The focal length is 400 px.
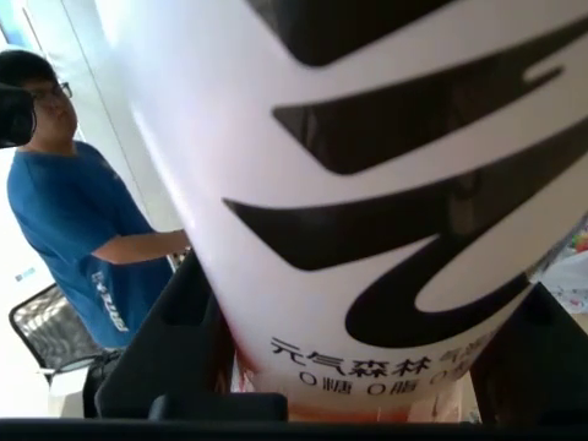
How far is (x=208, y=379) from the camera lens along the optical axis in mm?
73

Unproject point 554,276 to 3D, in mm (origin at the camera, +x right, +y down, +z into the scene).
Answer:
(334, 72, 494)

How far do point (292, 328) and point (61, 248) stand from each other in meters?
1.259

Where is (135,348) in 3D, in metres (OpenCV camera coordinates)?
(-0.029, 0.024, 0.076)

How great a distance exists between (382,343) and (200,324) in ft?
0.124

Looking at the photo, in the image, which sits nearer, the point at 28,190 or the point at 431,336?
the point at 431,336

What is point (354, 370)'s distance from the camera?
0.230 ft

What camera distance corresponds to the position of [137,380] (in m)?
0.070

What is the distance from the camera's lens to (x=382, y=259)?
2.01 inches

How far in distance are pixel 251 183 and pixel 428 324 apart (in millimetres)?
36

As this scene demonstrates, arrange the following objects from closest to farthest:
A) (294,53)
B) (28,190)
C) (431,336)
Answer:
(294,53), (431,336), (28,190)

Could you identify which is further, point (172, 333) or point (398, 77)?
point (172, 333)

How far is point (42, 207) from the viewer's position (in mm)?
1103

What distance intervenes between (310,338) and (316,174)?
32mm

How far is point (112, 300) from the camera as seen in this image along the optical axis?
1237 millimetres

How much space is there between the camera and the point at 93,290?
122.9 cm

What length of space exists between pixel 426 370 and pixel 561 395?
0.072ft

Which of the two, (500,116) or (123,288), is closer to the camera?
(500,116)

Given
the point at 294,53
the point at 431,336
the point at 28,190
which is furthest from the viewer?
the point at 28,190

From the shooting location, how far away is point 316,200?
0.046m

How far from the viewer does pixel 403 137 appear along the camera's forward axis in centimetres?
4.0

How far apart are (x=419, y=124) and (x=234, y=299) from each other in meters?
0.043

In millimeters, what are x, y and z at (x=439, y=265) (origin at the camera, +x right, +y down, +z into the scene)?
(19, 6, 52)
